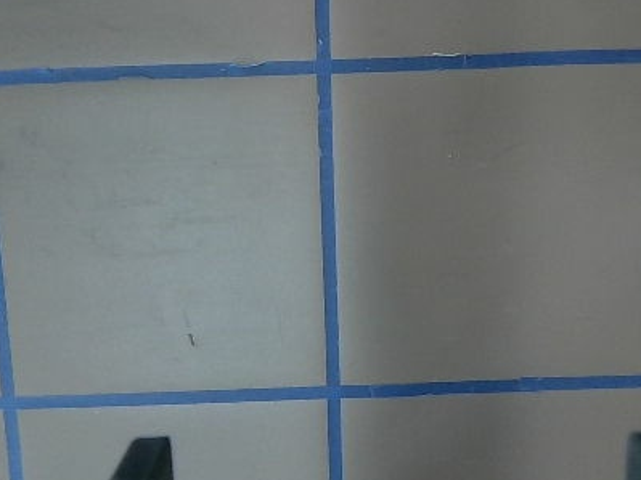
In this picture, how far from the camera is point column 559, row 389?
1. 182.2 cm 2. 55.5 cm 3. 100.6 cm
2. 55.5 cm
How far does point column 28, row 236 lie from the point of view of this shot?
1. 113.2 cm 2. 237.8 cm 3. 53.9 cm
3. 53.9 cm
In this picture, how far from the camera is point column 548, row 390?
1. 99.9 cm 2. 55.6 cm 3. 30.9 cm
2. 55.6 cm
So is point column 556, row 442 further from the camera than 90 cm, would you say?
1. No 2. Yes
1. No
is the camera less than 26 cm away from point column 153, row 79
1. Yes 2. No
2. No
